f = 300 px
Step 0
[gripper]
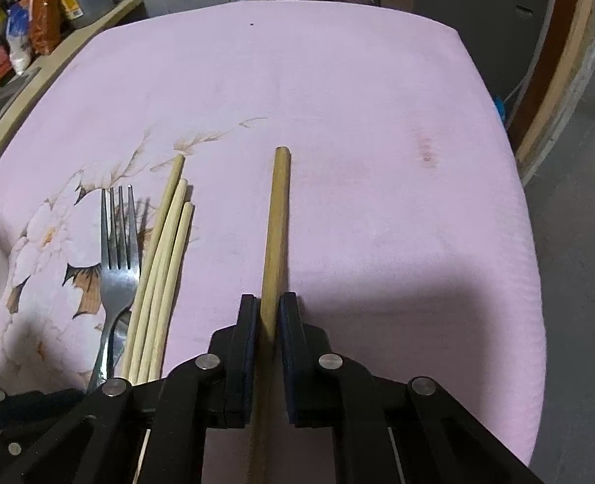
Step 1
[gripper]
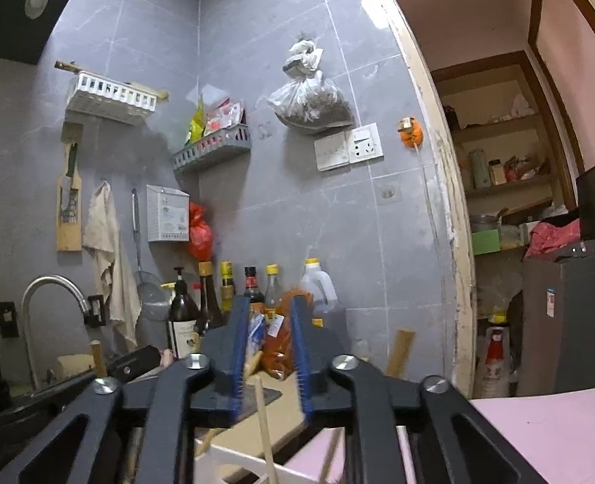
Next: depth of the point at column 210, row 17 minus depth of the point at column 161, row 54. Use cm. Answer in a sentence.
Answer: Along the optical axis, the point at column 210, row 17 is offset behind the point at column 161, row 54 by 13.0 cm.
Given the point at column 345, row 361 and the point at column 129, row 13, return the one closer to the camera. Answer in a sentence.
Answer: Of the point at column 129, row 13 and the point at column 345, row 361, the one nearer the lens is the point at column 345, row 361.
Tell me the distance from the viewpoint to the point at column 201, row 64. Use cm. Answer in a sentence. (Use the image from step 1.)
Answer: Relative to the camera, the point at column 201, row 64 sits at a depth of 100.6 cm.
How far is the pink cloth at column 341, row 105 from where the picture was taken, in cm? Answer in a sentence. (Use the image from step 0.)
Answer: The camera is separated from the pink cloth at column 341, row 105 by 16.7 cm.
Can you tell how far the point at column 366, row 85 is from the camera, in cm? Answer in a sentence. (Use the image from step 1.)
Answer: The camera is separated from the point at column 366, row 85 by 67.3 cm.
